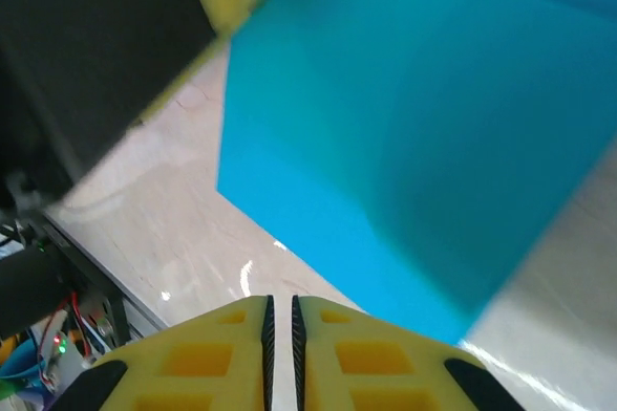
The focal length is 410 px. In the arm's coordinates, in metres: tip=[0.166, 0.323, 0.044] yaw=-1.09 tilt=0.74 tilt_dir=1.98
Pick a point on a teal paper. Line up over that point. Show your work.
Teal paper: at (422, 93)
Where the gripper would land: (368, 245)
Gap right in the image ~ 0.011 m
Gap up in the image ~ 0.046 m
Image right, in the arm's axes = (cos(yaw), sin(yaw)) = (cos(-1.09), sin(-1.09)) = (0.462, -0.887)
Image up, in the arm's axes = (-sin(yaw), cos(yaw)) = (0.887, 0.462)
Move = gap right * image right + gap up * image up = 0.011 * (0.462, -0.887) + 0.046 * (0.887, 0.462) = (0.046, 0.011) m
Target = tip + move = (0.166, 0.323) + (0.046, 0.011) = (0.212, 0.334) m
Length of the move = sqrt(0.046**2 + 0.011**2) = 0.047 m
Lined up before the move (within 0.02 m)? 0.047 >= 0.02, so no
